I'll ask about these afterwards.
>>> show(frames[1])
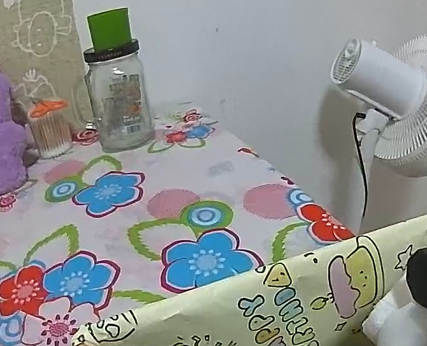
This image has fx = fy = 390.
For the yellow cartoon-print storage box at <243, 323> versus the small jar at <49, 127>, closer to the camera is the yellow cartoon-print storage box.
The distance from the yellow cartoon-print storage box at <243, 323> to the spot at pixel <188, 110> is 497 mm.
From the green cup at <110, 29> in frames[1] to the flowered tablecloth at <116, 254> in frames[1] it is 281 mm.
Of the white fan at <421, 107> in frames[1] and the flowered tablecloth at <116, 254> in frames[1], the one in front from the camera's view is the flowered tablecloth.
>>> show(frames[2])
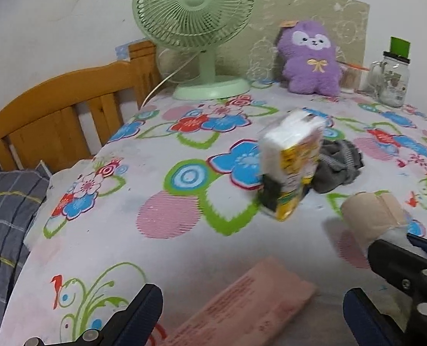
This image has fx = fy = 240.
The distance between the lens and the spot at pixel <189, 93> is 476 mm.
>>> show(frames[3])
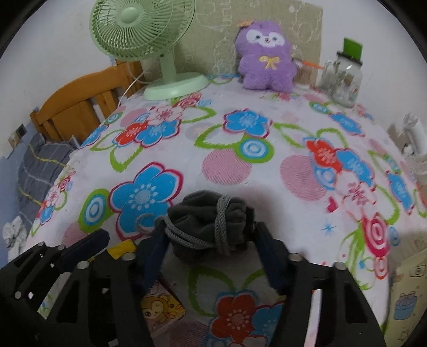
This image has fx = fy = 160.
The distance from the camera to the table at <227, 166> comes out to 176 mm.
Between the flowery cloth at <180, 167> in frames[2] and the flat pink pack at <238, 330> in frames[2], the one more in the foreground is the flat pink pack.
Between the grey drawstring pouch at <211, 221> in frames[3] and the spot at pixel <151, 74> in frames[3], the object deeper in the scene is the spot at pixel <151, 74> in frames[3].
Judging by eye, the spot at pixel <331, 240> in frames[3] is 112 mm from the camera.
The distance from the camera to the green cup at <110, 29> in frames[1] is 453 mm.
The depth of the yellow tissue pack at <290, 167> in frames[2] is 138 mm.
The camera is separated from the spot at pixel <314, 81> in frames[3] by 361 mm.
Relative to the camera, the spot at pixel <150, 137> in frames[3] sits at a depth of 226 mm.
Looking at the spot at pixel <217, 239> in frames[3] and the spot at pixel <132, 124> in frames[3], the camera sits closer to the spot at pixel <217, 239> in frames[3].
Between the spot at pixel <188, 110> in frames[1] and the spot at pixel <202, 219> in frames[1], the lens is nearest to the spot at pixel <202, 219> in frames[1].
